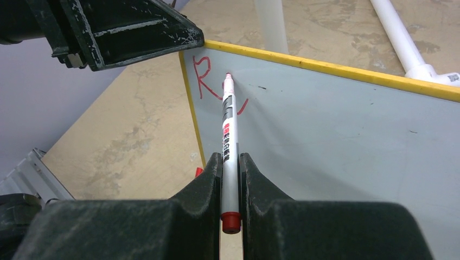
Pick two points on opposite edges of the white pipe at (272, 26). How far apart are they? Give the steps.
Physical size ≈ 2.3 cm
Edges: (261, 28), (284, 25)
Apparent size = √((284 − 261)² + (28 − 25)²) = 23 px
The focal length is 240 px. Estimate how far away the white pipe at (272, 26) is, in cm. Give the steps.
Depth = focal length × physical size ÷ apparent size = 240 × 2.3 ÷ 23 = 24.0 cm
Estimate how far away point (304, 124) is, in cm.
18.1
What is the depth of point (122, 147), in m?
0.462
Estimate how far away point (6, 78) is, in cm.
44.2
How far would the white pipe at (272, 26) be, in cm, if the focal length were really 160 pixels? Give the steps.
Depth = focal length × physical size ÷ apparent size = 160 × 2.3 ÷ 23 = 16.0 cm
